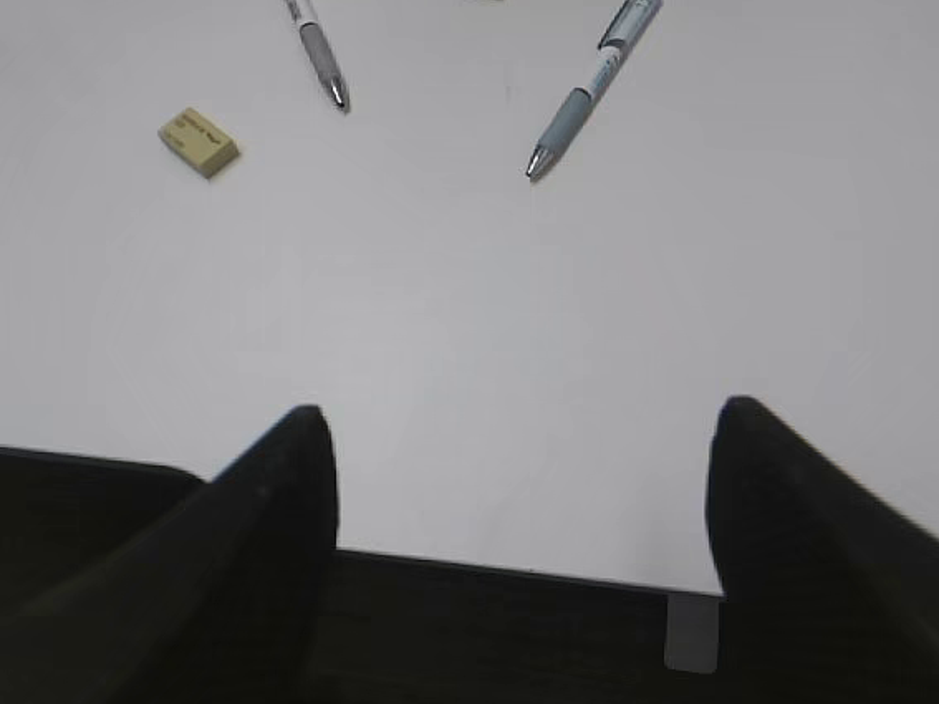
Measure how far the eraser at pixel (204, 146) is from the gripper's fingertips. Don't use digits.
Thirty-two centimetres.
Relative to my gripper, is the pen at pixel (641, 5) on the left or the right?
Right.
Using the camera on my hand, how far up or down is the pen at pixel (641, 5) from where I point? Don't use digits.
Three centimetres up.
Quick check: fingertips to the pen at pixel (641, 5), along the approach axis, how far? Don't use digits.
Thirty-five centimetres.
